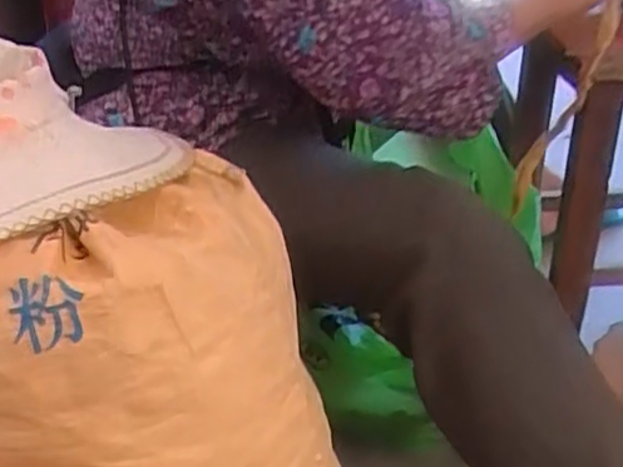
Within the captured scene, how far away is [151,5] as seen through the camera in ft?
2.559

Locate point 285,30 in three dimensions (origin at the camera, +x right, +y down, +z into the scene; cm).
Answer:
(-2.3, -16.5, 68.1)

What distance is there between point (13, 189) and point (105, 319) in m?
0.108

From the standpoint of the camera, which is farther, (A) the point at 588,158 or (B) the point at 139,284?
(A) the point at 588,158

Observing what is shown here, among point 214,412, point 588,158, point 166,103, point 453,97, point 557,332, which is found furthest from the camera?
point 588,158

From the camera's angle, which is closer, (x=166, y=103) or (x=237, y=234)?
(x=237, y=234)

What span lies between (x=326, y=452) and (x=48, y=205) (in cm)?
29.1

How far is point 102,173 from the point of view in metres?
0.547

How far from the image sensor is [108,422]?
19.98 inches

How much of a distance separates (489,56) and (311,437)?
34.9cm

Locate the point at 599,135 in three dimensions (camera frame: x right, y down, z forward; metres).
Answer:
(0.291, -0.100, 0.879)

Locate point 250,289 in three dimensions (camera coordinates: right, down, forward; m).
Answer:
(-0.043, 0.039, 0.571)

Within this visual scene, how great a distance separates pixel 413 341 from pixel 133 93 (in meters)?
0.360

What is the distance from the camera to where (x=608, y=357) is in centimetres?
92.8

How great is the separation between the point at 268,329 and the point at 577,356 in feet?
0.761

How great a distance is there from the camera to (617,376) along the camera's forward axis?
36.08 inches

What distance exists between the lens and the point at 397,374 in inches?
33.88

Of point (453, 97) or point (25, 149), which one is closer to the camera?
point (25, 149)

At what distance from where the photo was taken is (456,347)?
2.179 feet

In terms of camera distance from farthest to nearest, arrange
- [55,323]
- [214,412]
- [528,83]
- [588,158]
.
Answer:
[528,83] → [588,158] → [214,412] → [55,323]

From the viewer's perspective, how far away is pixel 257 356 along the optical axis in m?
0.570

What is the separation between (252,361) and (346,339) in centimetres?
32.8

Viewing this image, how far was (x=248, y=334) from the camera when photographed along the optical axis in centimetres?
56.5
